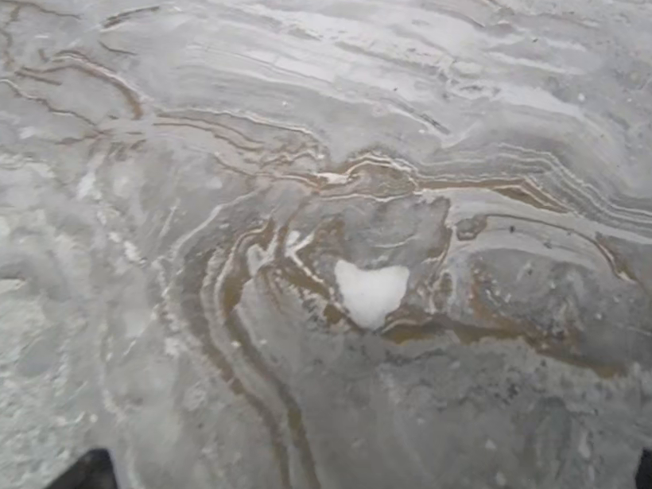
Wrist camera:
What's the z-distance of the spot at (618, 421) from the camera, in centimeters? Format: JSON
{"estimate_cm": 13}
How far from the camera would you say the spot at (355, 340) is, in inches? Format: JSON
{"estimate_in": 6}
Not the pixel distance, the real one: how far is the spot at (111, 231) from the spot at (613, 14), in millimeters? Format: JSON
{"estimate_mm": 181}
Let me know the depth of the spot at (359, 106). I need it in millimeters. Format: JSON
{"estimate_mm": 176}
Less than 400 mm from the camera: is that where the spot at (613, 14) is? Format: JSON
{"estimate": true}
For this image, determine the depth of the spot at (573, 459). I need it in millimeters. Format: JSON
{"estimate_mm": 126}
